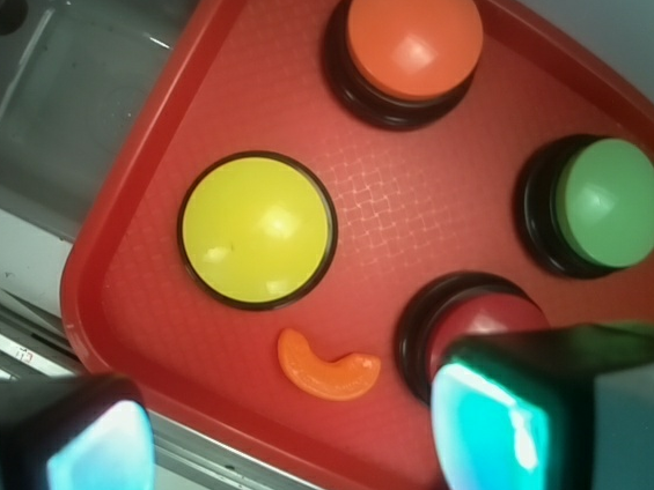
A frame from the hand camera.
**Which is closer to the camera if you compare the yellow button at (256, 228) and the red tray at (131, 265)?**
The yellow button.

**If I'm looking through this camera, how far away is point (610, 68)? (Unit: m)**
Roughly 0.227 meters.

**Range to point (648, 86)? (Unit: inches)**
Roughly 9.7 inches.

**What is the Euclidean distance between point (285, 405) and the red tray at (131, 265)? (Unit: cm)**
Roughly 11.9 centimeters.

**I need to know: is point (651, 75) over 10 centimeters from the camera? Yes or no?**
Yes.

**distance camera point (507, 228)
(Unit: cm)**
Roughly 23.0 centimeters.

